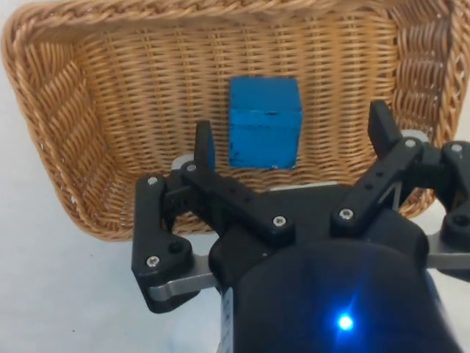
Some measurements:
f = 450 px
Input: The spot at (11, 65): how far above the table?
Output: 6.2 centimetres
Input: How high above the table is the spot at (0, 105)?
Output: 0.0 centimetres
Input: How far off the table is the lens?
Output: 33.2 centimetres
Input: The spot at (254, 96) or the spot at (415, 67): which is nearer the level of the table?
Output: the spot at (415, 67)
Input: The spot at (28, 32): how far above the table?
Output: 5.9 centimetres
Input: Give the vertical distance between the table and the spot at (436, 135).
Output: 5.3 centimetres
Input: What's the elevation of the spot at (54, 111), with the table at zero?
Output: 4.7 centimetres
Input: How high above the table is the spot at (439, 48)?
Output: 3.6 centimetres
